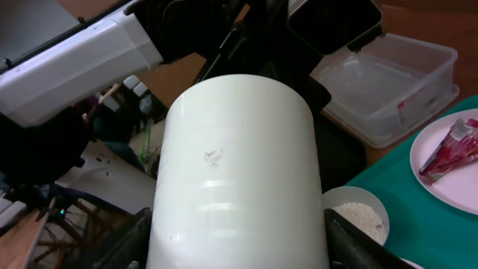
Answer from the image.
<question>Please estimate the fingertips' distance from the white plate at (453, 189). Round it. Answer in a sentence.</question>
<answer>It's 17 inches.</answer>
